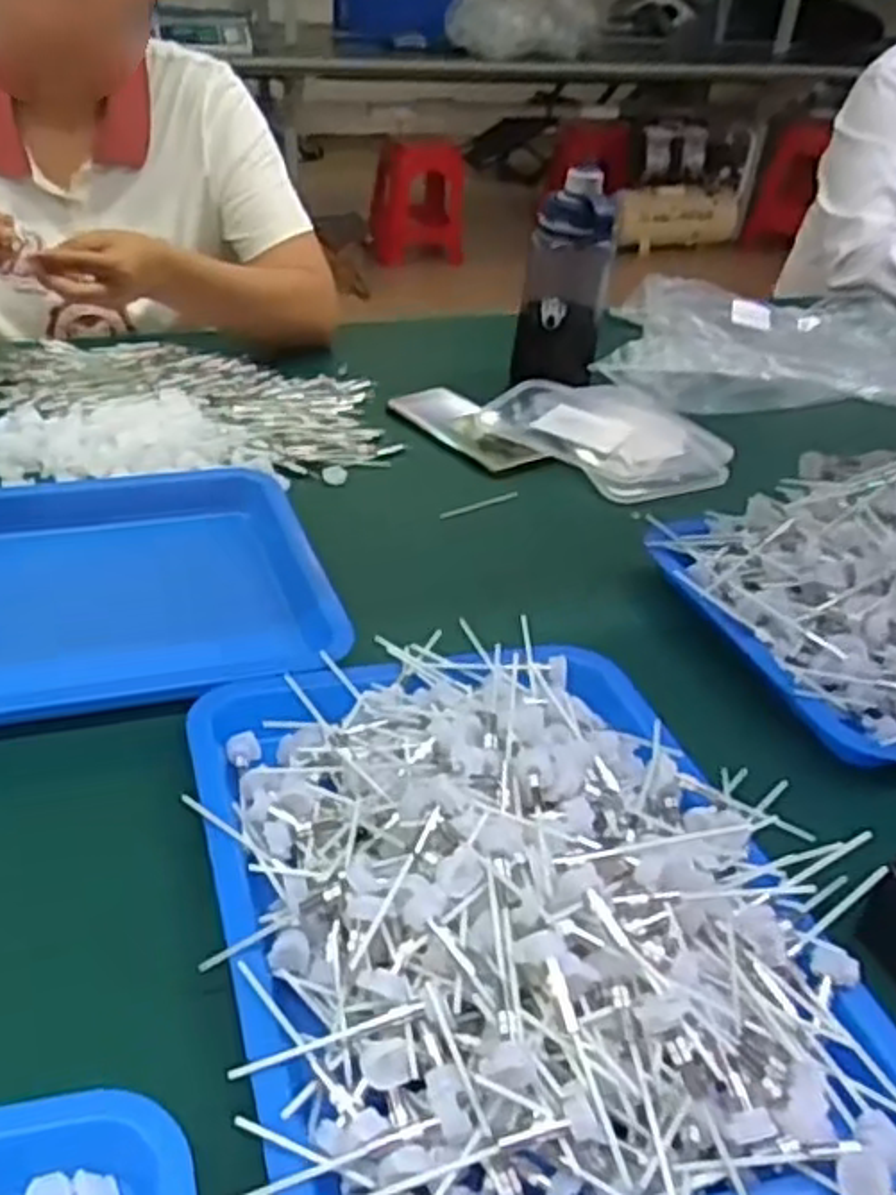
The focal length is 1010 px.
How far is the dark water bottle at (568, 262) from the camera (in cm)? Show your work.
Edge pixels: (586, 164), (550, 380)
Actual size: about 21.8 cm
Apparent size = sqrt((586 - 550)^2 + (380 - 164)^2) = 219 px
Distance = focal length * actual size / apparent size = 1010 * 21.8 / 219 = 100.5 cm
